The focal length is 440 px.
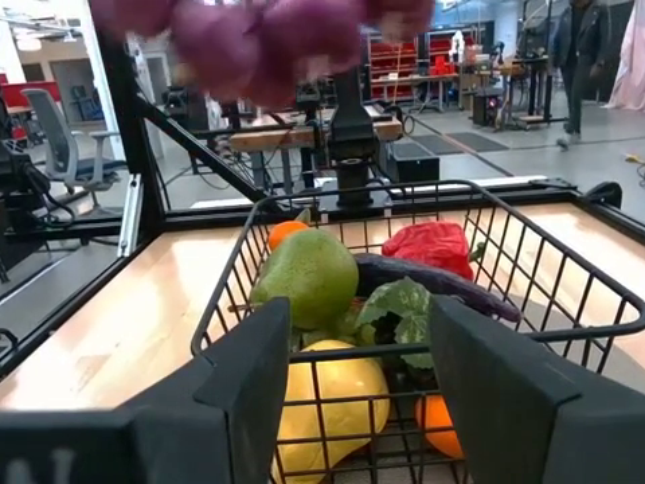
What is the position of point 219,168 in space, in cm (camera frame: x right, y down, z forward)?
(-18.4, -13.1, 76.9)

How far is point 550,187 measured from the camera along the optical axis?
0.76m

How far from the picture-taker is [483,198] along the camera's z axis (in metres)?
0.76

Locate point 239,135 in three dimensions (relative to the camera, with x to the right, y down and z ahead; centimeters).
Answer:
(-42.9, -55.3, 222.4)

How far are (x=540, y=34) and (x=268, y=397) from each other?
6265mm

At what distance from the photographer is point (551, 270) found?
1.643 ft

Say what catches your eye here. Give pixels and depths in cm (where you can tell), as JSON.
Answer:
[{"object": "dark long vegetable", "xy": [436, 285]}, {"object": "green pear", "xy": [304, 277], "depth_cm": 30.7}, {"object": "red pepper", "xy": [429, 245], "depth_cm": 37.5}]

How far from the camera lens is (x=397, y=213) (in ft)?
2.49

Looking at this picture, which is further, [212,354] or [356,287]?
[356,287]

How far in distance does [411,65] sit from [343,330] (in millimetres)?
5307

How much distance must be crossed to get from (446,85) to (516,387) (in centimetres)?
590.7

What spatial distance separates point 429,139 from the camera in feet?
18.33

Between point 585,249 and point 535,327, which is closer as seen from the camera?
point 535,327

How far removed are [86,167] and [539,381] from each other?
4.14 m

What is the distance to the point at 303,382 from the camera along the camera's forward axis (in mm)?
256

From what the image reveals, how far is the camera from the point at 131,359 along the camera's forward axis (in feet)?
1.40

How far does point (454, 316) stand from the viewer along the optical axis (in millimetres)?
93

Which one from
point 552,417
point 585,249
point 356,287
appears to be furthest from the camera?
point 585,249
